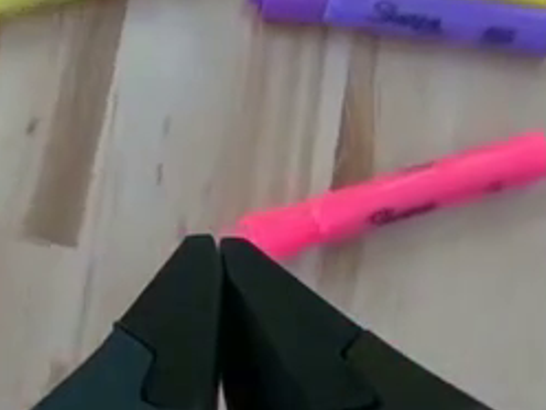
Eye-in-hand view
Out of the surface at 153,292 and the pink marker at 399,195, which one is the farther away? Reply in plain English.
Answer:
The pink marker at 399,195 is deeper.
Depth to the purple marker at 408,12, please. Reply in plain English.
Answer:
Its depth is about 270mm.
Can you tell if the surface at 34,137 is more than 510mm away from the camera? Return a boolean.
Answer:
false
